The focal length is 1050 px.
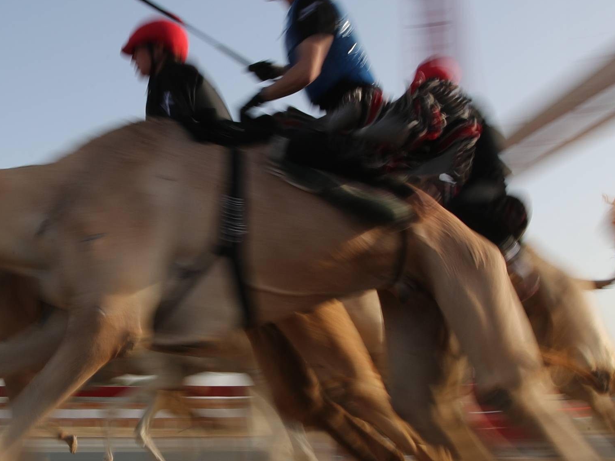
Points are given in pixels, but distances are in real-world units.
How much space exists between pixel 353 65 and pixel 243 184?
84 cm

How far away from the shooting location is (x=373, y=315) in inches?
240

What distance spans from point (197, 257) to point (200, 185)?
28 centimetres

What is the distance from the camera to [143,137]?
4.01 metres

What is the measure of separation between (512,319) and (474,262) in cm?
26

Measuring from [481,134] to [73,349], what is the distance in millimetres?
2319

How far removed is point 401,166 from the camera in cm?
442

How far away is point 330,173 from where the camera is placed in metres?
4.09

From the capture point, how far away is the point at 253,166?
13.3 feet

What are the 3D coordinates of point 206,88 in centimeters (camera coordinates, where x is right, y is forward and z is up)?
(-45, 461, 62)

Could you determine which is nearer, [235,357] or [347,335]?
[347,335]

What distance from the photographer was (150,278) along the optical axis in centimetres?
366

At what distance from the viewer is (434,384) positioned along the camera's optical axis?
15.2ft

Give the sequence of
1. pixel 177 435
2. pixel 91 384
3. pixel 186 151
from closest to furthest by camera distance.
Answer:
pixel 186 151 < pixel 91 384 < pixel 177 435

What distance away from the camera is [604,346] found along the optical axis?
6.31 m

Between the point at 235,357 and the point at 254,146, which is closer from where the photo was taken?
the point at 254,146

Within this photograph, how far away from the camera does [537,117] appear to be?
73.5 feet

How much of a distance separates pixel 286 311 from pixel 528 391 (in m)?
0.95

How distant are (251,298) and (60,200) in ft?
2.65

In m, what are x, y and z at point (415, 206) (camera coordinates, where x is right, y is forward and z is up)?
(0.42, 4.22, 0.09)

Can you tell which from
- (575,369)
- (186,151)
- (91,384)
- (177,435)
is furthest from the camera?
(177,435)

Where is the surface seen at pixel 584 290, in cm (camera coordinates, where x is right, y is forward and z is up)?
(164, 648, -36)

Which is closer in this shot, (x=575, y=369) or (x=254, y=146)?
(x=254, y=146)
